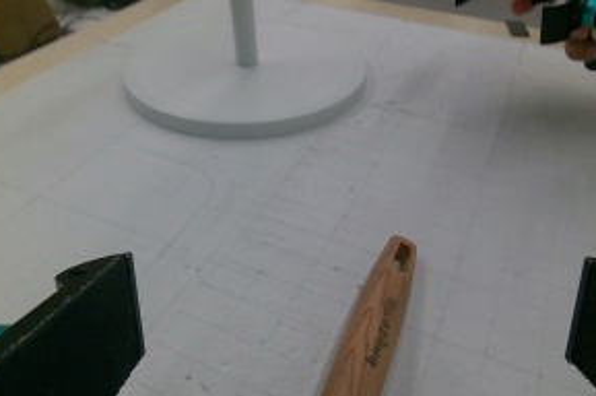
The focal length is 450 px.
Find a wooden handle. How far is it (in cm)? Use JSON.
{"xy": [355, 376], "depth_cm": 17.4}
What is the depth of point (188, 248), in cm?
25.1
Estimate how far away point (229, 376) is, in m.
0.198
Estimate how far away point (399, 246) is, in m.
0.236
